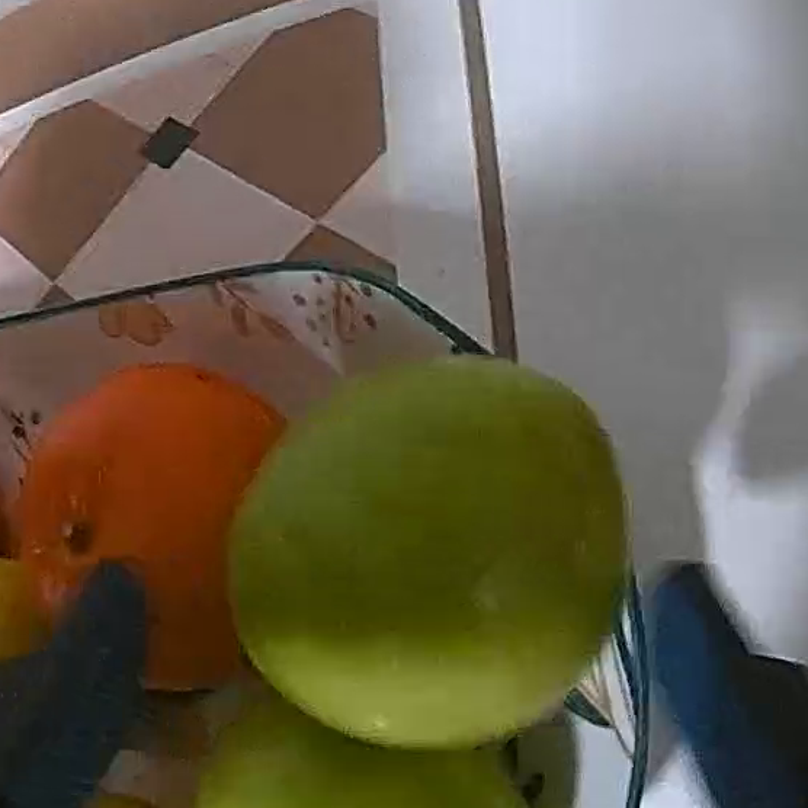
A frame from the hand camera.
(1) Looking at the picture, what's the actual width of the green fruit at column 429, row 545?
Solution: 5.2 cm
